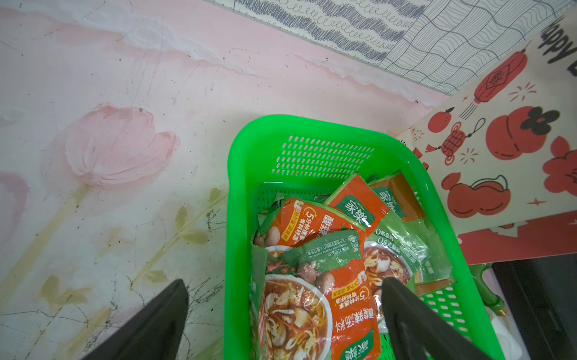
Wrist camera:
In the image, the sideways direction toward the green basket seen at x=293, y=155 for the gripper is right.
Along the image's vertical axis, the green basket seen at x=293, y=155 is displaced from the packet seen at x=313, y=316 in this direction: up.
Keeping the gripper fixed, to line up with it the packet would have to be pushed in this view to the left.
